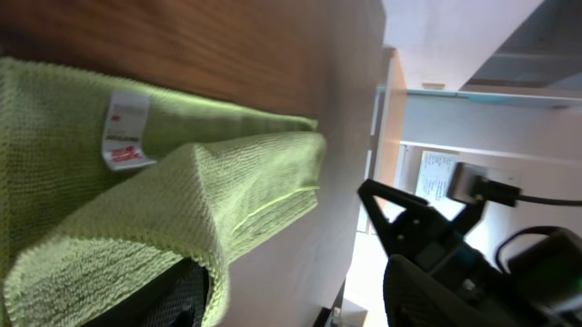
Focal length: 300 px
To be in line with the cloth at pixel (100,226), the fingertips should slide 63mm to the left.
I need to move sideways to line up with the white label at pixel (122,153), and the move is 82mm to the left.
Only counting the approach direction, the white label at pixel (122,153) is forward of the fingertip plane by 59mm.
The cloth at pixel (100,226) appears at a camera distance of 96mm.
